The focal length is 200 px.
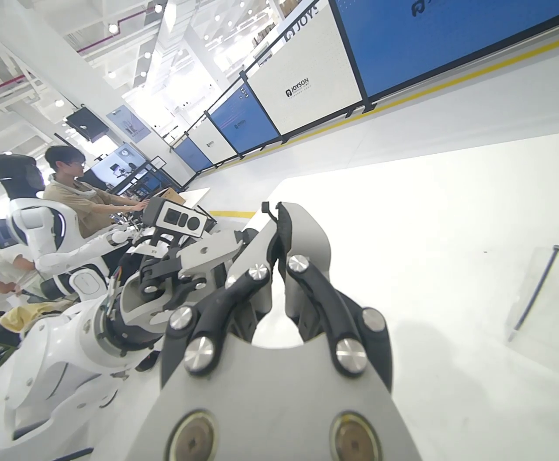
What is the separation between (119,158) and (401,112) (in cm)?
476.1

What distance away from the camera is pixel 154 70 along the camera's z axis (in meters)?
4.430

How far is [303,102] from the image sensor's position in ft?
8.491

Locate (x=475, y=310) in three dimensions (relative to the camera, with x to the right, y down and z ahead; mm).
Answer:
(206, 105, 218)

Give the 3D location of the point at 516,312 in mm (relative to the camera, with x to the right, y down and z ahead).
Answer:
(230, 98, 198)

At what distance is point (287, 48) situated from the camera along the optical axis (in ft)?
7.153

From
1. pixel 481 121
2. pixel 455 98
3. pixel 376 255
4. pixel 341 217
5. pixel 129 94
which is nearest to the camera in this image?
pixel 376 255

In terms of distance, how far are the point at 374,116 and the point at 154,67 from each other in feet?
16.884

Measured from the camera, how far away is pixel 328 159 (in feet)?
6.784

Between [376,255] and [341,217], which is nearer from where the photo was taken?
[376,255]

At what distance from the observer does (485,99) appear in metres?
1.363

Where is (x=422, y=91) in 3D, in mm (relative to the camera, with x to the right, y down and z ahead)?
(1256, -1196, 1855)

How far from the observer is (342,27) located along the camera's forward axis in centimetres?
182.2

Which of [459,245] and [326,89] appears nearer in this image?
[459,245]

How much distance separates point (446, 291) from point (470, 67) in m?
2.409

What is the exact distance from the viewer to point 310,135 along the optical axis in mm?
2752

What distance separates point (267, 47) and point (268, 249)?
2.980 metres

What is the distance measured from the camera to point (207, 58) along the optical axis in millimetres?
4330

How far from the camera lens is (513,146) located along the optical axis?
31.3 centimetres

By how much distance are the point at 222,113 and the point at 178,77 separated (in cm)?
234.4

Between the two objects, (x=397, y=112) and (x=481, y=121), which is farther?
(x=397, y=112)

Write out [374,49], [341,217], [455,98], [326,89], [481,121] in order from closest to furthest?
[341,217] < [481,121] < [455,98] < [374,49] < [326,89]

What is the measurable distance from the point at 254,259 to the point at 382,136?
204.0 centimetres
